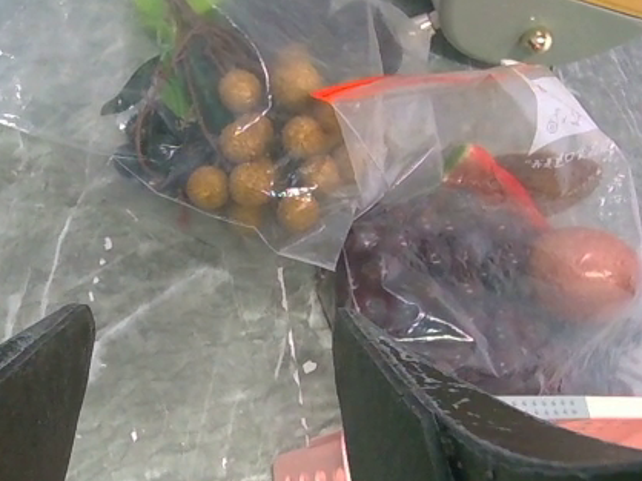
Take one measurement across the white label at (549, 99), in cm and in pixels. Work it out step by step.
True size ~ 3.4 cm
Opposite edges: (542, 78), (562, 136)
Apparent size = sqrt((562 - 542)**2 + (136 - 78)**2) = 61 px
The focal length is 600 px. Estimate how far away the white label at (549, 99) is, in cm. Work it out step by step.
Depth = focal length * true size / apparent size = 600 * 3.4 / 61 = 33.4 cm
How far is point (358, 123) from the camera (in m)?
0.286
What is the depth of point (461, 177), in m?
0.343
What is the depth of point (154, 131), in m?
0.296
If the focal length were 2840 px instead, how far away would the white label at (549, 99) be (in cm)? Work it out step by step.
Depth = focal length * true size / apparent size = 2840 * 3.4 / 61 = 158.3 cm
